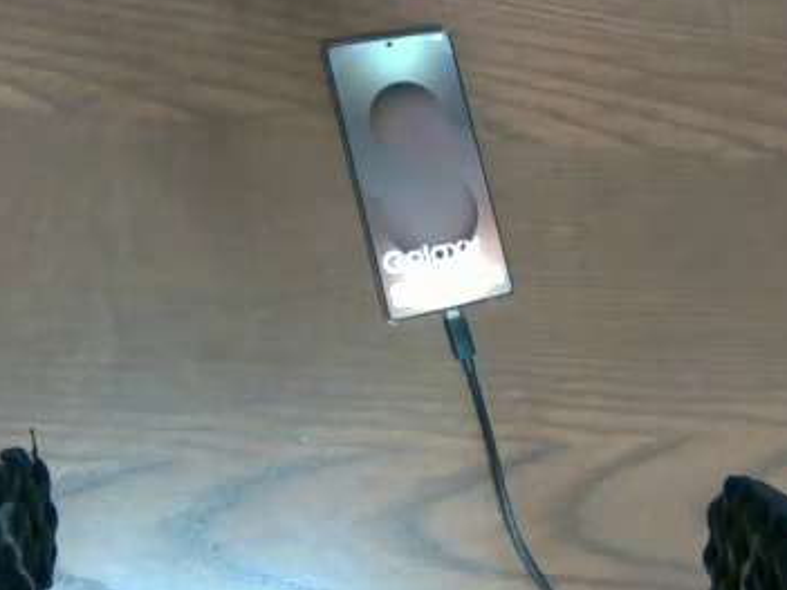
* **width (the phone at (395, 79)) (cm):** 8
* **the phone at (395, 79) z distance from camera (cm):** 42
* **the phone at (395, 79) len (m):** 0.16
